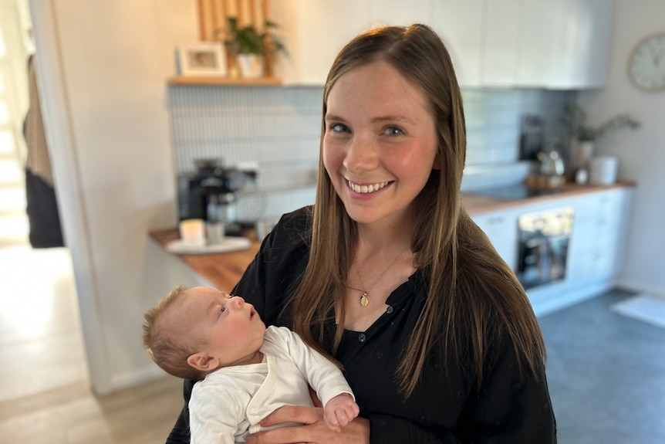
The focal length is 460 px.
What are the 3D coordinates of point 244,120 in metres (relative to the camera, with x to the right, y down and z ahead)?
(-0.53, -0.61, 2.80)

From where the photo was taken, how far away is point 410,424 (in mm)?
910

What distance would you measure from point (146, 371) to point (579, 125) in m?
4.10

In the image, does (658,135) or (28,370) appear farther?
(658,135)

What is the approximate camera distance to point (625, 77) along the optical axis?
3936 millimetres

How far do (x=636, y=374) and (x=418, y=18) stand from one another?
8.36 ft

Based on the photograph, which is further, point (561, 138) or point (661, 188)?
point (561, 138)

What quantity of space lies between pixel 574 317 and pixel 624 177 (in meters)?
1.38

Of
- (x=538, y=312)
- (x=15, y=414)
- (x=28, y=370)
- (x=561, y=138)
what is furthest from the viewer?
(x=561, y=138)

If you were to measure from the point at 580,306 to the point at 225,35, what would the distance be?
133 inches

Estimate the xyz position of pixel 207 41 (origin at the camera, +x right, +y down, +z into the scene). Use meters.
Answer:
(-0.70, -1.01, 2.60)

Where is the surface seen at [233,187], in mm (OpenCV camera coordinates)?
(-540, -189, 2518)

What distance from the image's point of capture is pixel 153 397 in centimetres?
263

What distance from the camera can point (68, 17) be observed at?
2242mm

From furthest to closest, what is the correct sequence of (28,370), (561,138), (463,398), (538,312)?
1. (561,138)
2. (538,312)
3. (28,370)
4. (463,398)

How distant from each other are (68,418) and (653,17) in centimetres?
493

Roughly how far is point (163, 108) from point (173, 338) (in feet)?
6.06

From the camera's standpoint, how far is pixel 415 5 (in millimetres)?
2801

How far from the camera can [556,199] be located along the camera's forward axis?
3.41 meters

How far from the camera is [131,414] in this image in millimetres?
2484

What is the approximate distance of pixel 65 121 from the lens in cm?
231

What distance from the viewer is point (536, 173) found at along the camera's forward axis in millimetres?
4242

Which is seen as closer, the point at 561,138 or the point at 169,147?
the point at 169,147
